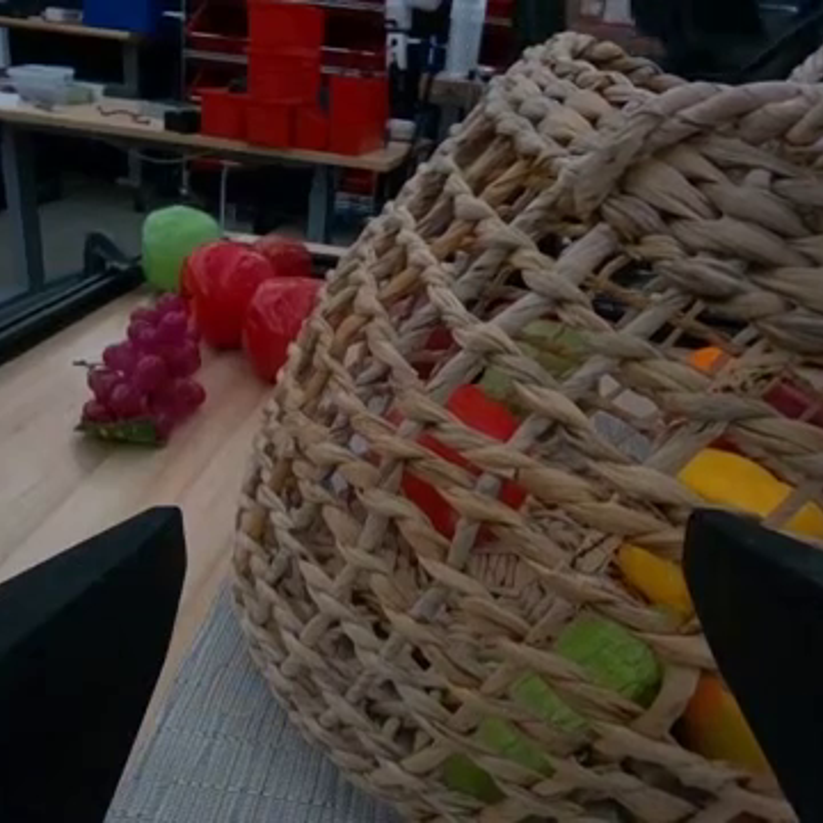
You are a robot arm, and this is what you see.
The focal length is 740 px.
Question: In the photo, does the red round fruit located at (280, 307) appear to the left of the hand? Reply YES or NO.
Answer: YES.

Question: How far is the red round fruit located at (280, 307) beyond where the jaws currently end, along the gripper axis in centimetres?
Answer: Roughly 42.6cm.

